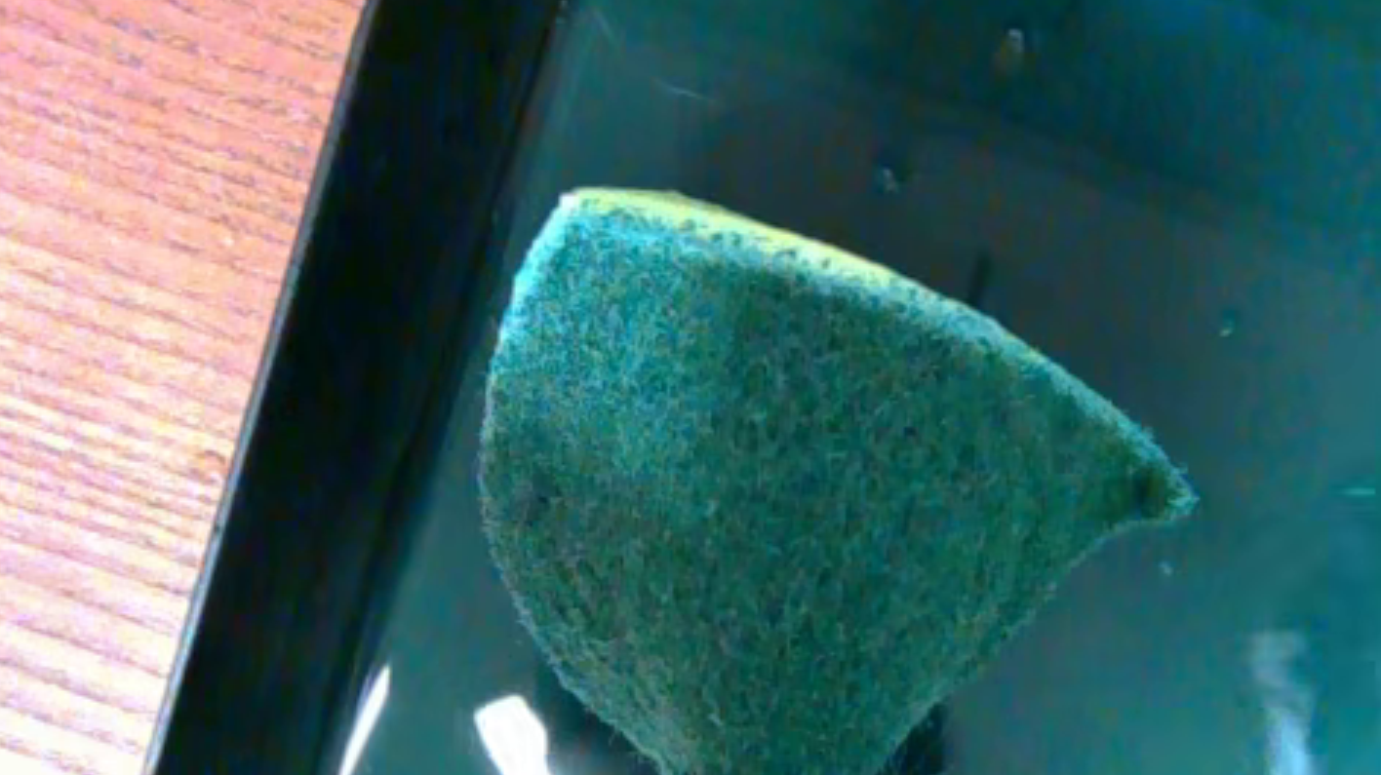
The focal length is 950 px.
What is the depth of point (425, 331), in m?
0.127
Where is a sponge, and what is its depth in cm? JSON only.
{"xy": [768, 519], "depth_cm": 8.2}
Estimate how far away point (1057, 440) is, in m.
0.085
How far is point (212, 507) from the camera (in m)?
0.131
